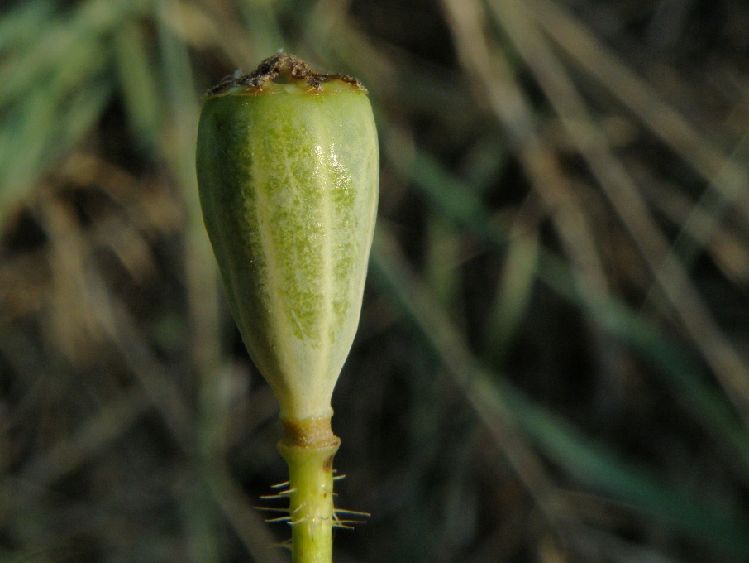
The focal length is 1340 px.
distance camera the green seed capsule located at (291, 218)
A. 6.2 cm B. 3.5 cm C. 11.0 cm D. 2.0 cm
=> A
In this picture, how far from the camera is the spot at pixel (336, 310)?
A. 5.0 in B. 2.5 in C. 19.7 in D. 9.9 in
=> B
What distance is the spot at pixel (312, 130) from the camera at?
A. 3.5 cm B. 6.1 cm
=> B
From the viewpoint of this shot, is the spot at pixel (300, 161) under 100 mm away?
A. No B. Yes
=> B
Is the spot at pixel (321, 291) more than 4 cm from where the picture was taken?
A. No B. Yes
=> B
